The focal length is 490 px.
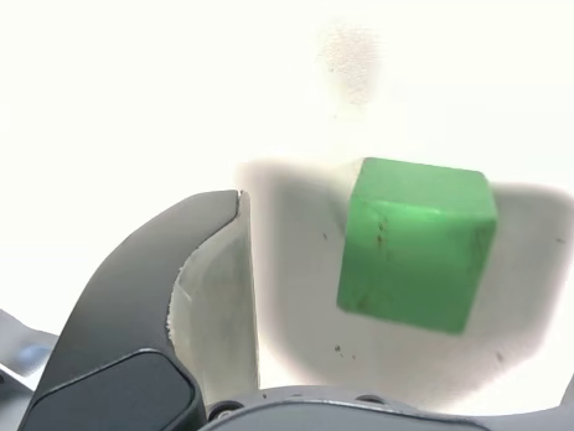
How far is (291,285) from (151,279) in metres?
0.128

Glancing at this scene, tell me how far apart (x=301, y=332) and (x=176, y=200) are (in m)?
0.081

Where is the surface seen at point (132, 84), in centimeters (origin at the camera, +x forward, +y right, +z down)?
(18.7, -6.1, -5.1)

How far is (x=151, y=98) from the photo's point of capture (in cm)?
18.8

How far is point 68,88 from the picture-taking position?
0.195m

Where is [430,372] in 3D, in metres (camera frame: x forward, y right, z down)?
(0.209, 0.061, 0.067)

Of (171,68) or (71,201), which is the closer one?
(171,68)

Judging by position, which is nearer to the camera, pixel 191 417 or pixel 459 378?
pixel 191 417

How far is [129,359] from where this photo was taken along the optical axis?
70 millimetres

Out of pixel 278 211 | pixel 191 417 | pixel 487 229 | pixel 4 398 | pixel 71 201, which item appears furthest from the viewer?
pixel 4 398

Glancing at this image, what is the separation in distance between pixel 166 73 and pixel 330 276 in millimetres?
103

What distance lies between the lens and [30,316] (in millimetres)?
260

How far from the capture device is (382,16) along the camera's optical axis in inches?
6.19

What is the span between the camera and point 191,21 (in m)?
0.171

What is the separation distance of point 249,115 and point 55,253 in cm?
13.0

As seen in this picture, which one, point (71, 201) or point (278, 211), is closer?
point (278, 211)

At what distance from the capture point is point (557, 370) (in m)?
0.193

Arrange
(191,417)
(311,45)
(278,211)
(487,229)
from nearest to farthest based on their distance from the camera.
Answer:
(191,417)
(487,229)
(311,45)
(278,211)

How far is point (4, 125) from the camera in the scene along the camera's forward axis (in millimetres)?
211

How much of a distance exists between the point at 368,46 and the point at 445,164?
0.155ft

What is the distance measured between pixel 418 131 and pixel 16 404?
0.775ft

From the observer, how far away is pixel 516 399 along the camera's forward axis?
8.01 inches

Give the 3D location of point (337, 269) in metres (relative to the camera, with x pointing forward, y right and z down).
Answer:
(0.199, 0.020, 0.022)
